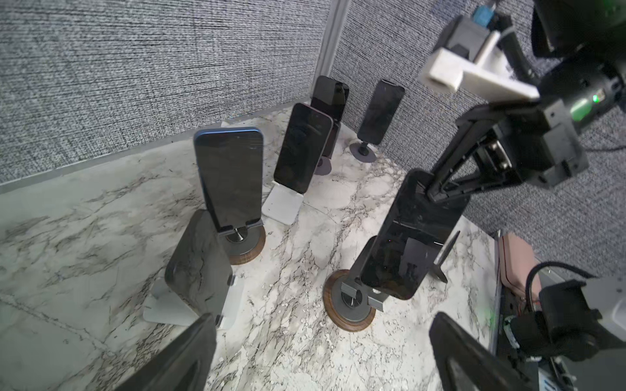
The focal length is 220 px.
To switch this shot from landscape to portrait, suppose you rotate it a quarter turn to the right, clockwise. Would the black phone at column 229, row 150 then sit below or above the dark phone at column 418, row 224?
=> above
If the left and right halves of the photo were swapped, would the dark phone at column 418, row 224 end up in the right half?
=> no
